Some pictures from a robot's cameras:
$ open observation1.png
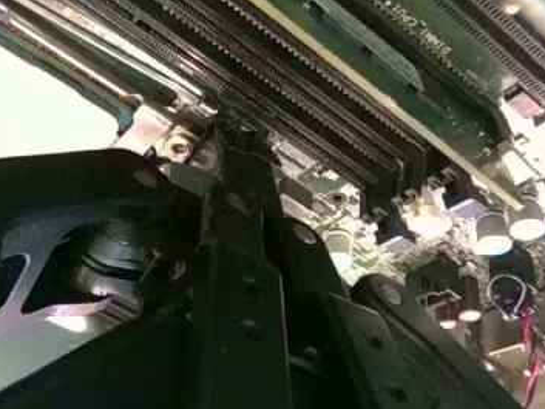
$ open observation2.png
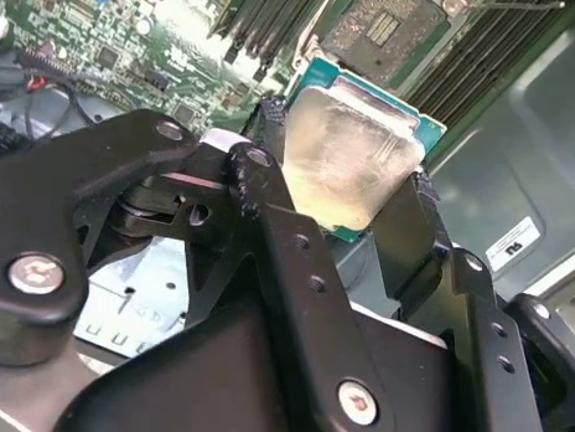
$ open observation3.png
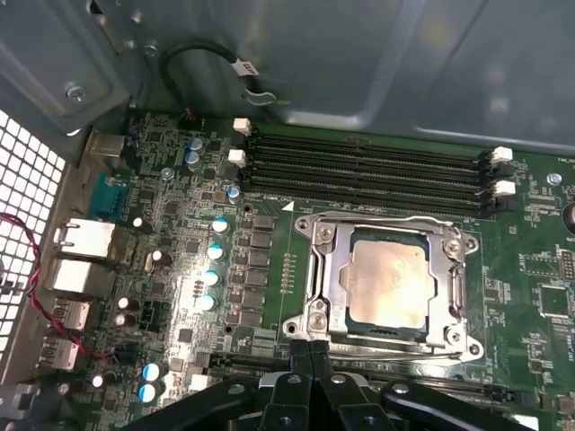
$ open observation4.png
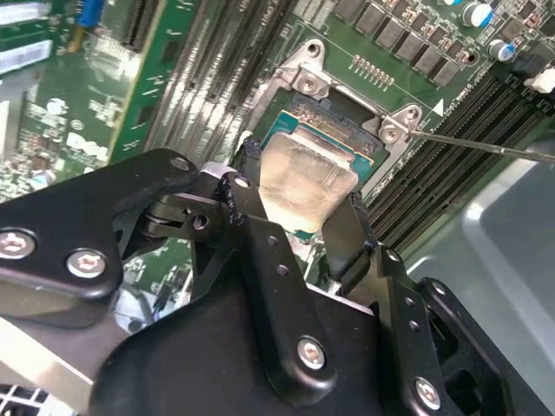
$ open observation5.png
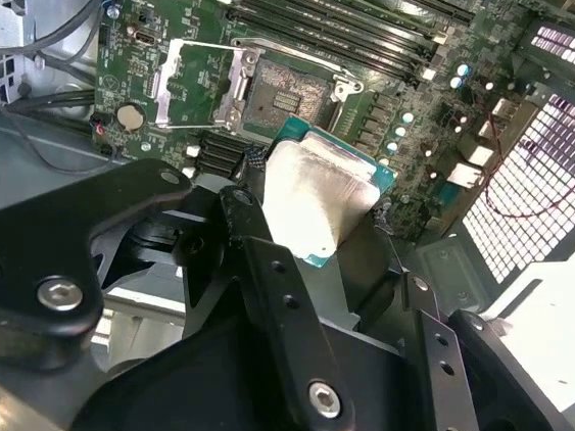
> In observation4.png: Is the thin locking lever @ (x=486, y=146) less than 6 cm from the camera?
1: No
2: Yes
1
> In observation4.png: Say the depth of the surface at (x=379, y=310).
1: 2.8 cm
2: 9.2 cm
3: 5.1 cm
2
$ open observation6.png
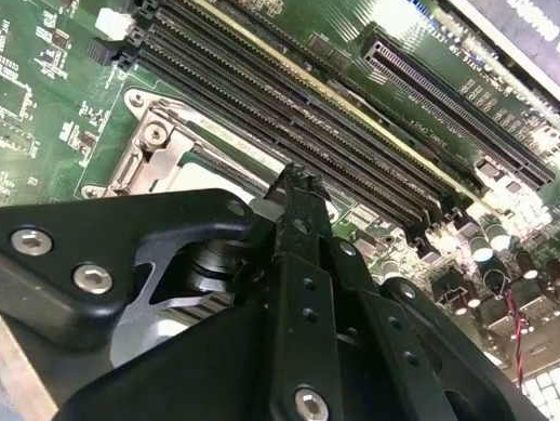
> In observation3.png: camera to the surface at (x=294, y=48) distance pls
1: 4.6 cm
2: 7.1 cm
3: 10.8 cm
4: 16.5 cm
4
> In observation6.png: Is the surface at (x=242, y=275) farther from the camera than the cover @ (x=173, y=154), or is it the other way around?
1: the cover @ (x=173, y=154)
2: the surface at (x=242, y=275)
1
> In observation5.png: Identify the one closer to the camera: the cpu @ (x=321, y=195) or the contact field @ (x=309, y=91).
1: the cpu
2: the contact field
1
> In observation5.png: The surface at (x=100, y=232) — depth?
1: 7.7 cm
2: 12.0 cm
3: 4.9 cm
1
